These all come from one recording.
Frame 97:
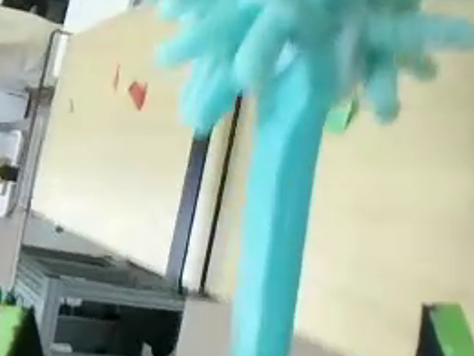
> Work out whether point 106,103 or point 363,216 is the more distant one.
Point 106,103
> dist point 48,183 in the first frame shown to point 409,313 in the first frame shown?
0.514 m
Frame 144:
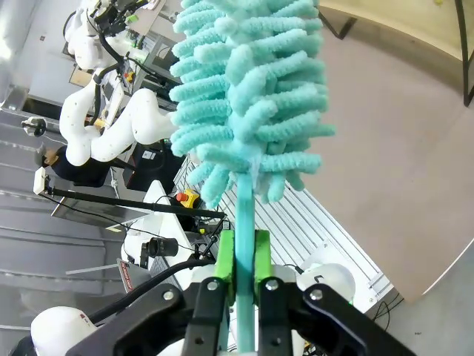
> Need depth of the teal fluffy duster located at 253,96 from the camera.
0.102 m
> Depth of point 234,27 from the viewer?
0.099 m
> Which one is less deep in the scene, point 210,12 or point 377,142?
Point 210,12
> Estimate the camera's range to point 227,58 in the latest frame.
0.106 m
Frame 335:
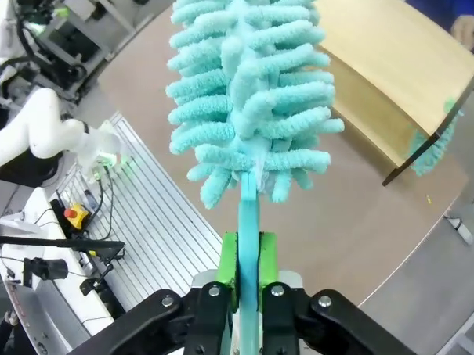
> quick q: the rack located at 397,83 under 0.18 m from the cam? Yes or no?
No
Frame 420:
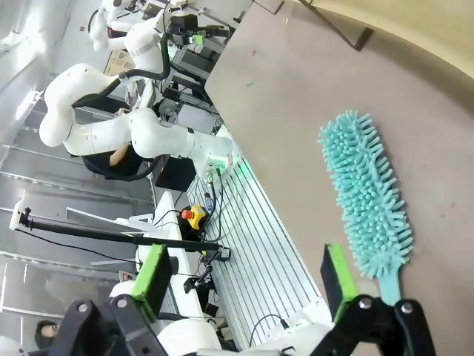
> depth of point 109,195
3.891 m
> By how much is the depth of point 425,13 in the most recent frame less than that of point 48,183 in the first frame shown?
0.461 m
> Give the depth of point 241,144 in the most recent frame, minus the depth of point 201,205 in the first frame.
0.418 m
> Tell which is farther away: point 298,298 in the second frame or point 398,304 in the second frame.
Point 398,304 in the second frame
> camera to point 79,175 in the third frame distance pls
1.098 m
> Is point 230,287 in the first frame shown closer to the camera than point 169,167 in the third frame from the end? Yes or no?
Yes
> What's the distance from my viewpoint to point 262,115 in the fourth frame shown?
0.716 m
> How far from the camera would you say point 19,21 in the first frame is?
2.352 m
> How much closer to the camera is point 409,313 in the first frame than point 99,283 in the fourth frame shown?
2.345 m
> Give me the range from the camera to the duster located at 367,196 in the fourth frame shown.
0.389 m
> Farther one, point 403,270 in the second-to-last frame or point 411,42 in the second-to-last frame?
Point 403,270 in the second-to-last frame
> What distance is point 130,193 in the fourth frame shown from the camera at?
4.170 m
